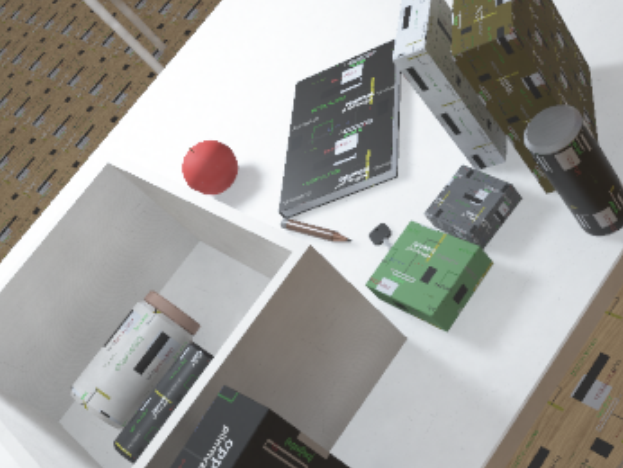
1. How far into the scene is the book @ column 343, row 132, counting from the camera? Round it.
Around 116 cm
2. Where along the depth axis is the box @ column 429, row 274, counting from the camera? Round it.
Around 92 cm
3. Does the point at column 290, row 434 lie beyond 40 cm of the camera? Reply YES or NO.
YES
